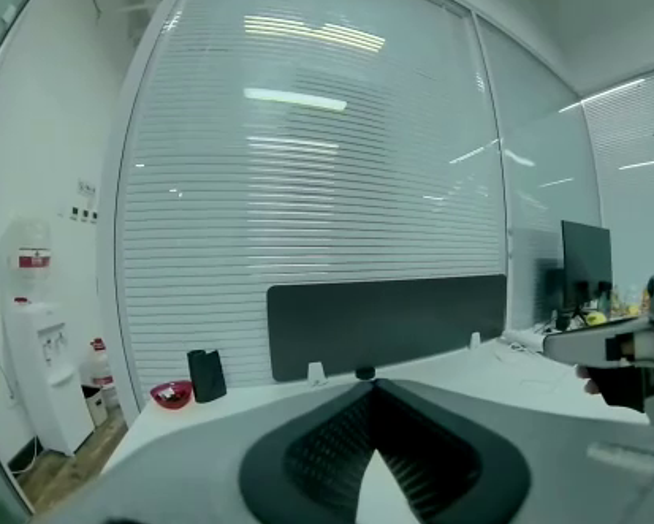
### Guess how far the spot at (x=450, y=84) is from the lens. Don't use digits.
sixty-nine centimetres

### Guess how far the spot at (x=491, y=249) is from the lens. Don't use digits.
seventy-three centimetres

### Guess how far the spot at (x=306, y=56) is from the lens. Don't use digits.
fifty-seven centimetres

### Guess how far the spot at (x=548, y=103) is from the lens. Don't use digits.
eighty-five centimetres

